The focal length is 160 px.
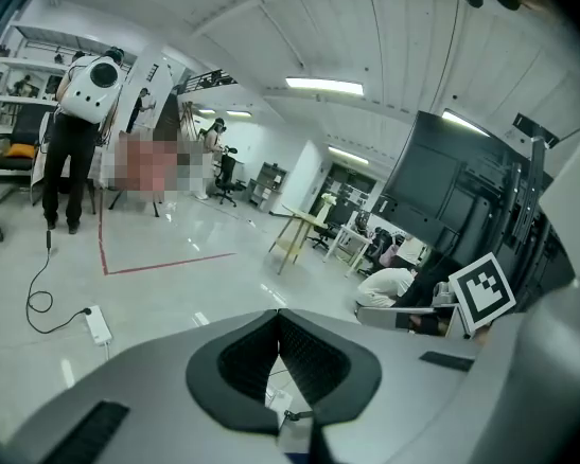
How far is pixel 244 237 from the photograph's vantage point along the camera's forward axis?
2.217 meters

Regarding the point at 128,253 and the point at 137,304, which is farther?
the point at 128,253

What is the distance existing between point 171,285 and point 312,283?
5.009 feet

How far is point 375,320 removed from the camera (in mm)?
168

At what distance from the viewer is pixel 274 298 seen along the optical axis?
4.429 ft

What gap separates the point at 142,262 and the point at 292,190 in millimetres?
3986

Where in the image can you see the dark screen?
(442, 184)

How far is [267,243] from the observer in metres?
2.440

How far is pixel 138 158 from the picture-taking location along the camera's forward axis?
1.043 metres

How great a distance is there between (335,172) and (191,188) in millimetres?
4193

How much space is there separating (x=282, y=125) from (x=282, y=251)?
374.5cm

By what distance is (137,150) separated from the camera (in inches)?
39.15

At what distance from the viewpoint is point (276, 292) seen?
1.435 m

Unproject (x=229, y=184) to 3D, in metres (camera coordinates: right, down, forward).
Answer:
(-1.253, -0.998, 3.116)

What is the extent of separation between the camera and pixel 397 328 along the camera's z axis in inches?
5.74

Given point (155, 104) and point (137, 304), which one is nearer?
point (137, 304)

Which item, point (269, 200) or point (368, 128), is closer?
point (368, 128)

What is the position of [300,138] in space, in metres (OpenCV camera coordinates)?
(0.319, -2.505, 3.921)
